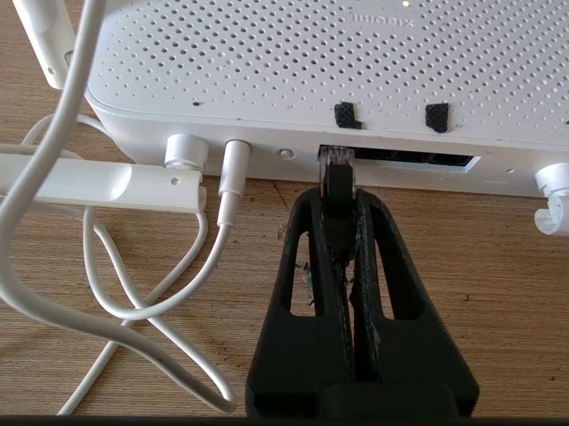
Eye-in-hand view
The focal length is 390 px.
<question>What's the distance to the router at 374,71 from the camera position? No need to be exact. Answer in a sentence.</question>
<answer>The estimated depth of the router at 374,71 from the camera is 125 mm.</answer>
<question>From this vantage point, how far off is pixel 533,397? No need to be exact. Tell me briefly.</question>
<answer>Pixel 533,397 has a depth from the camera of 119 mm.</answer>
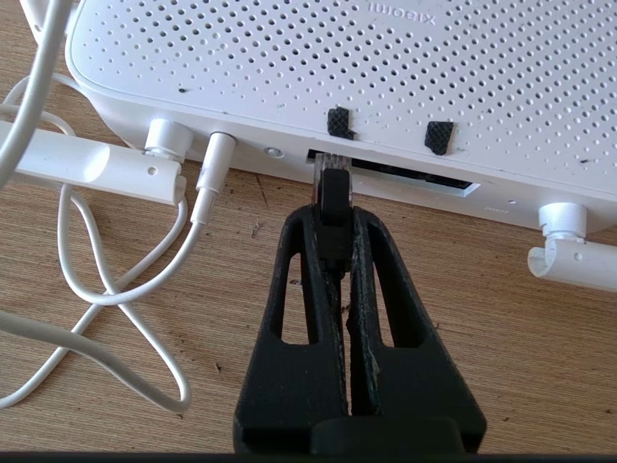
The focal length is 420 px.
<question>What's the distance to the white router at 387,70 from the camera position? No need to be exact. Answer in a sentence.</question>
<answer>The estimated depth of the white router at 387,70 from the camera is 127 mm.</answer>
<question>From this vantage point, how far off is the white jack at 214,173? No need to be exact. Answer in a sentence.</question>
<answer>The white jack at 214,173 has a depth from the camera of 122 mm.</answer>
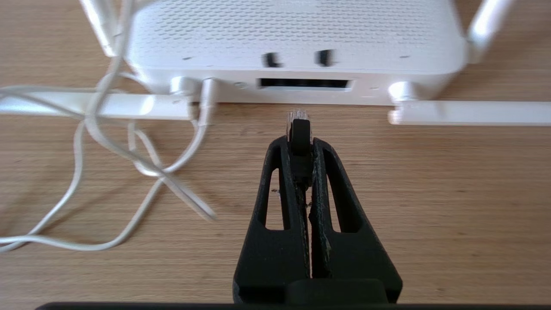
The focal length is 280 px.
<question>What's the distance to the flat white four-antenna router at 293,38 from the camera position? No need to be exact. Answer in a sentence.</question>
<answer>The estimated depth of the flat white four-antenna router at 293,38 from the camera is 158 mm.</answer>
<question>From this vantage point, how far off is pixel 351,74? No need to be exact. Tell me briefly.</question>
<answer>Pixel 351,74 has a depth from the camera of 156 mm.</answer>
